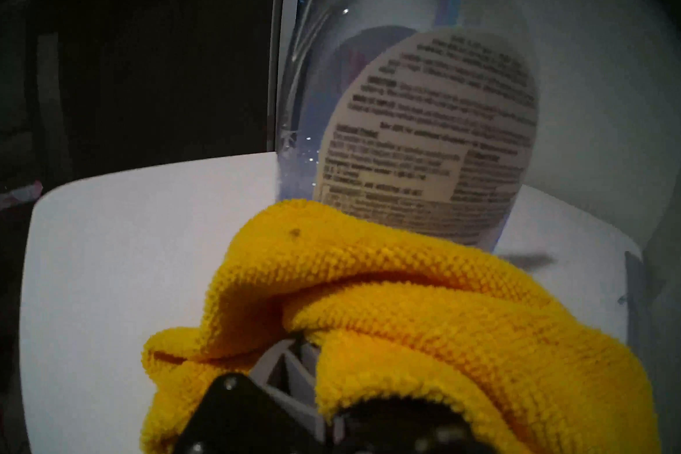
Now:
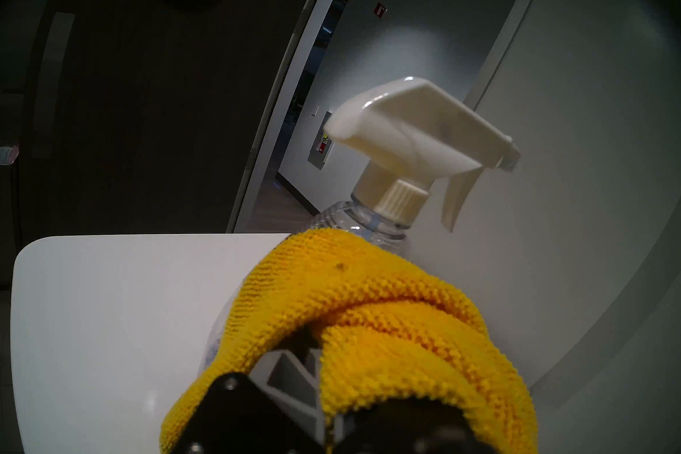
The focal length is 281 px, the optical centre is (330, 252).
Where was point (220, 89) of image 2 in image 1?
[219, 61]
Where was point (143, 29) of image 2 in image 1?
[128, 24]
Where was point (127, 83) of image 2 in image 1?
[128, 80]
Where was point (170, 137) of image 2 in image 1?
[185, 123]
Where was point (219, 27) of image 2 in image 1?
[200, 0]
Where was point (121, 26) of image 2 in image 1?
[106, 28]
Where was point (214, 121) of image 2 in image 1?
[224, 96]
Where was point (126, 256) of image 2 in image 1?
[162, 180]
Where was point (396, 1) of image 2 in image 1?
out of view
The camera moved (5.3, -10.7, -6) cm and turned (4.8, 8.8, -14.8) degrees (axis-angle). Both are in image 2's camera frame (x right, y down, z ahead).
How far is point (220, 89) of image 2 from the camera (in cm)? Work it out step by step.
In image 1: (219, 61)
Lens distortion: too large to triangulate
Depth by eye ≈ 103.1 cm
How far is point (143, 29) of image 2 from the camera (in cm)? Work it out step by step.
In image 1: (128, 24)
Lens distortion: too large to triangulate
Depth by eye ≈ 73.8 cm
